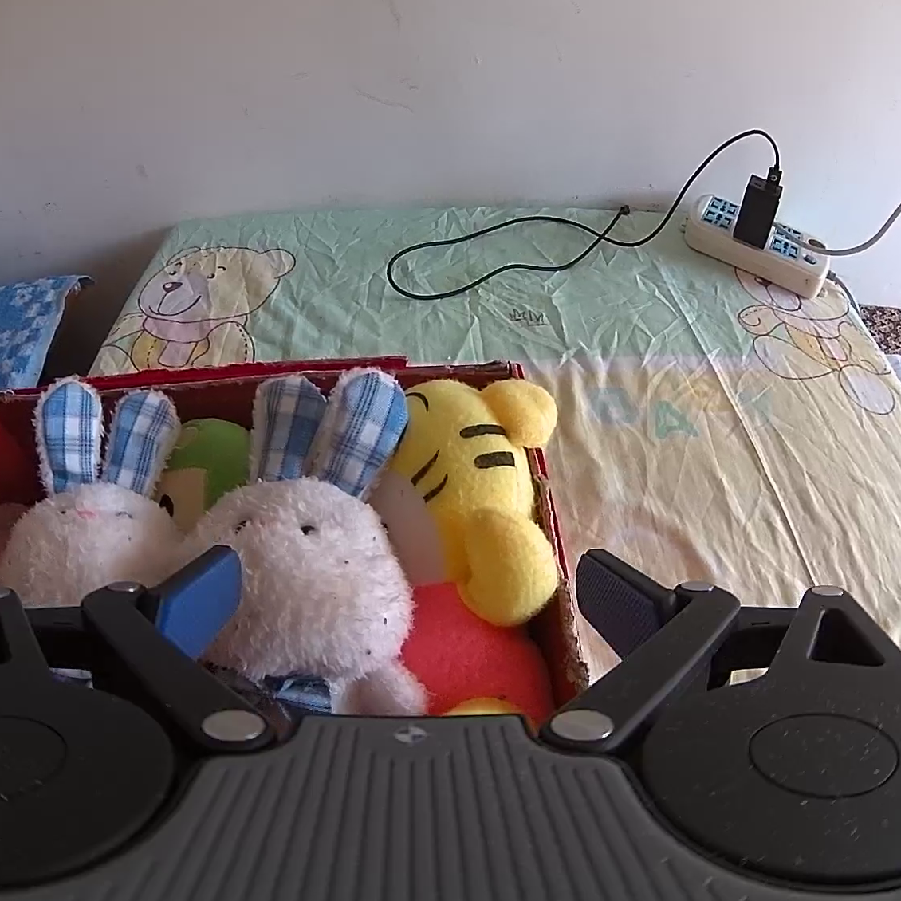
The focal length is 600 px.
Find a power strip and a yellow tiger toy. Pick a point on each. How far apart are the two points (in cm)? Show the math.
Power strip: at (793, 263), depth ≈ 51.4 cm
Yellow tiger toy: at (461, 454), depth ≈ 21.5 cm
Gap in the image plane ≈ 41.3 cm
Depth gap = 51.4 − 21.5 = 29.9 cm
Distance = √(gap in the image plane² + depth gap²) = √(41.3² + 29.9²) = 51.0 cm
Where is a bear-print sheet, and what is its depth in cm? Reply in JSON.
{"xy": [740, 439], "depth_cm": 40.5}
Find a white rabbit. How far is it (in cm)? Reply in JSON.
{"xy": [324, 605], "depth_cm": 16.6}
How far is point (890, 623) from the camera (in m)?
0.288
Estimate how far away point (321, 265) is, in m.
0.563
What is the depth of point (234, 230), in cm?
61.7
